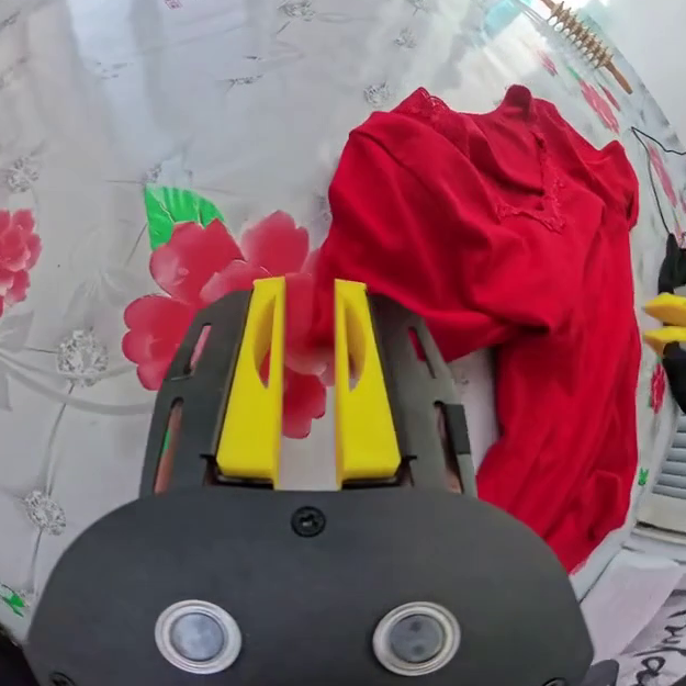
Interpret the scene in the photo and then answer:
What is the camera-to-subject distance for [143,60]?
0.17 meters

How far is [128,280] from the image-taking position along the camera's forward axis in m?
0.18

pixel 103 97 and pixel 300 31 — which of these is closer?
pixel 103 97

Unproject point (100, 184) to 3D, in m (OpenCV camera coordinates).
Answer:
(-0.185, -0.112, 0.166)

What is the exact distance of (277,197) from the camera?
0.21 metres

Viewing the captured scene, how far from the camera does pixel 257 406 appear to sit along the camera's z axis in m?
0.08

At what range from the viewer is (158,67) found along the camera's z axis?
0.570ft

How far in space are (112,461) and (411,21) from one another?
59.7cm

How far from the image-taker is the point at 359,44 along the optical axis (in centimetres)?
24.0

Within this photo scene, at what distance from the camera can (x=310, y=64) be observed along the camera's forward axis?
221mm

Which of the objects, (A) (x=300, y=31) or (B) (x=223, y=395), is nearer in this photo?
(B) (x=223, y=395)

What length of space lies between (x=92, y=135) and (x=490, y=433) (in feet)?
1.42

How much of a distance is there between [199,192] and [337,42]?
24.5 centimetres

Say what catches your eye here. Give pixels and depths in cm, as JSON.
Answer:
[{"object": "flower-print bed cover", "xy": [114, 76], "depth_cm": 16.0}]

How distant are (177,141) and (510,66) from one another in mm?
532

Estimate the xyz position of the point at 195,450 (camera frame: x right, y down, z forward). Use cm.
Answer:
(-3.3, 2.6, 6.6)

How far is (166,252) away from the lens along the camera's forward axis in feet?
0.61

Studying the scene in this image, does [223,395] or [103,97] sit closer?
[223,395]
